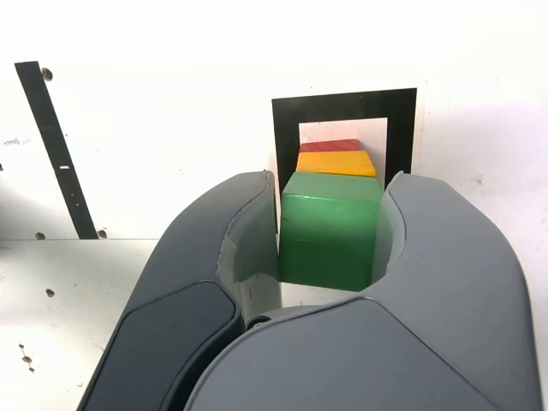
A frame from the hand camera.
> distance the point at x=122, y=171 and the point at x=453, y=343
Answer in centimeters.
27.0 centimeters.
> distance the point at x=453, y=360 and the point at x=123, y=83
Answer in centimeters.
26.2 centimeters.
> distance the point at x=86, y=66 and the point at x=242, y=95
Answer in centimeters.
11.7 centimeters.
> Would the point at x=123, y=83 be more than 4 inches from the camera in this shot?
Yes.
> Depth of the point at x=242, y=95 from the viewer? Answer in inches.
9.3 inches.
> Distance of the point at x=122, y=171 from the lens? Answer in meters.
0.272 meters.
